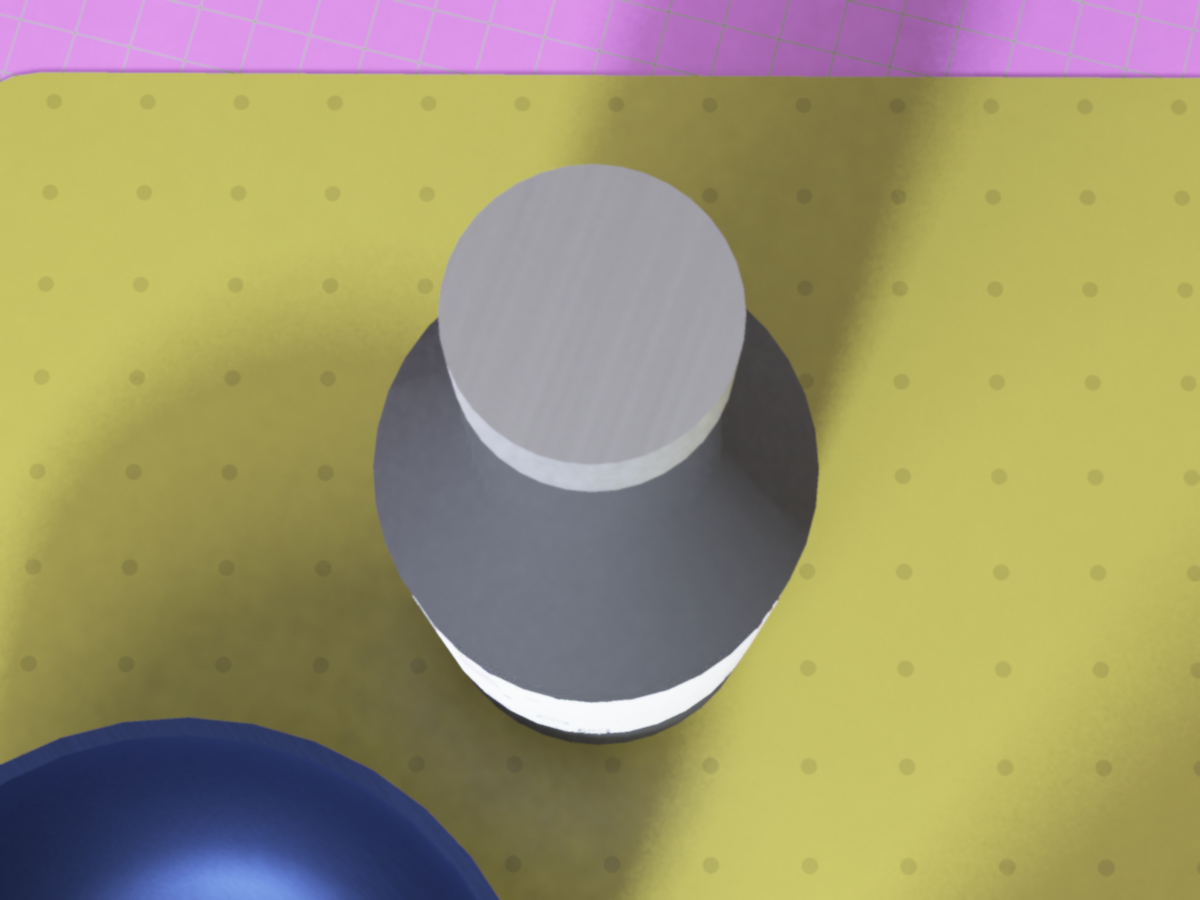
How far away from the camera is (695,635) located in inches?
12.59

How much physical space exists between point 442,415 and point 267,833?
6.54 inches

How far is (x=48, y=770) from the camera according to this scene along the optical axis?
0.416 metres

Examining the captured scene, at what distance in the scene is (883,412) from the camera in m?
0.474

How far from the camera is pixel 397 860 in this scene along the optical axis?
435 millimetres

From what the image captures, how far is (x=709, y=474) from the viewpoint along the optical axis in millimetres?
287

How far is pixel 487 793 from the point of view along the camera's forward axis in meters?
0.462

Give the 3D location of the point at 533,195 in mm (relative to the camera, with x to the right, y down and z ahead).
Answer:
(-7, -25, 243)

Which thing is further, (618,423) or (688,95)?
(688,95)

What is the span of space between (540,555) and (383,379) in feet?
0.607

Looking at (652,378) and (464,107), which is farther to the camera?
(464,107)

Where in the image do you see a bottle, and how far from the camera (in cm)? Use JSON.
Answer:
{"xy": [595, 458], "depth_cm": 23.9}

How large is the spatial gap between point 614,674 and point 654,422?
9.0cm

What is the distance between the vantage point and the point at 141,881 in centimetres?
45.1

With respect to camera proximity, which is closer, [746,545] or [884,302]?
[746,545]

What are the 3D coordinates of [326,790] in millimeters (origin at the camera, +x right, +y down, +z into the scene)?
(-47, 59, 429)

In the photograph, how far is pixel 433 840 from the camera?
409mm

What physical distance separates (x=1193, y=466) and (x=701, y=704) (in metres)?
0.106
